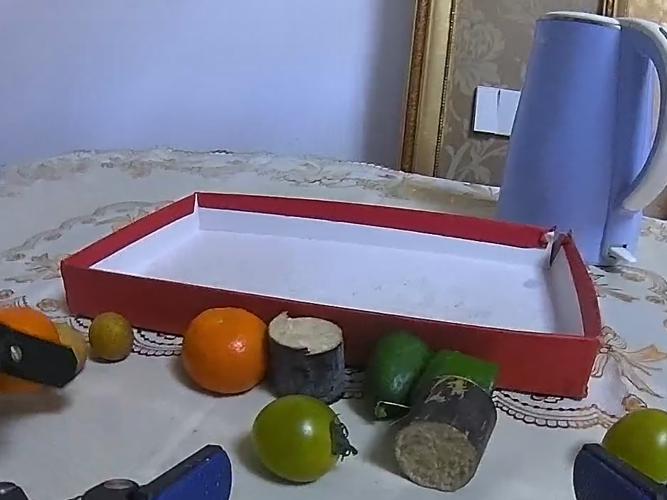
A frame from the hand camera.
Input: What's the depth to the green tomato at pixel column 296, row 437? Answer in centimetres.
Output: 18.4cm
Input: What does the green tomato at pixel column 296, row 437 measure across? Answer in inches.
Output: 1.3in
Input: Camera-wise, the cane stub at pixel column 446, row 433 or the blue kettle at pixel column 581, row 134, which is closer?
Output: the cane stub
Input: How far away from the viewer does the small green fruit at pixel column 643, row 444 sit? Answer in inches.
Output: 7.5in
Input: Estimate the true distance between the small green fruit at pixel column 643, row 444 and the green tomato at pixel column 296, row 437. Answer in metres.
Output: 0.132m
